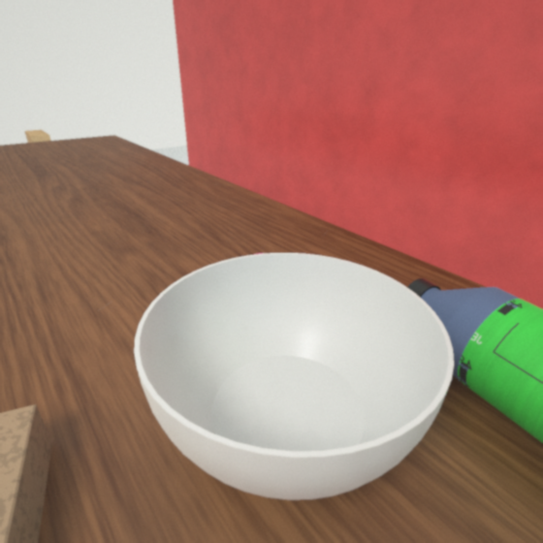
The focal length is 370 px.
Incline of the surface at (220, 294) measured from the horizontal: 77 degrees
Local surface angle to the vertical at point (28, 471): 0 degrees
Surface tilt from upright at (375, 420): 45 degrees
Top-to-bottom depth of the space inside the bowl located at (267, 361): 6.9 centimetres
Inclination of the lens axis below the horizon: 29 degrees
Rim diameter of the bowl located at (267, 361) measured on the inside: 15.8 centimetres
